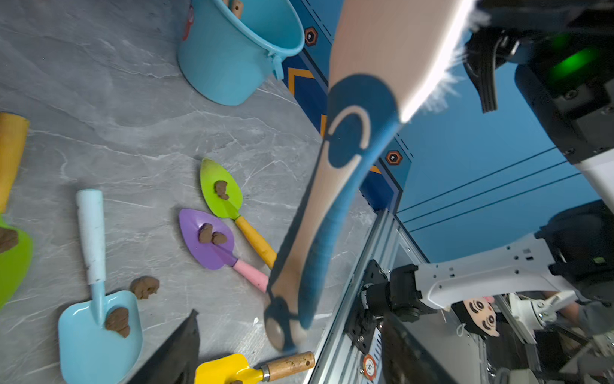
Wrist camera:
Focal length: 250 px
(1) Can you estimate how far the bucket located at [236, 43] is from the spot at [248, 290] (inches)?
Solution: About 14.4 inches
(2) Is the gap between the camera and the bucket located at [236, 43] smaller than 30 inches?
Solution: Yep
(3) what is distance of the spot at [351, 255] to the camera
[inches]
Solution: About 24.3 inches
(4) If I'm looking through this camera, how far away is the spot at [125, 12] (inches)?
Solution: About 17.3 inches
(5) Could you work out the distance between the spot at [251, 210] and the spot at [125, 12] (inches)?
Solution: About 16.3 inches
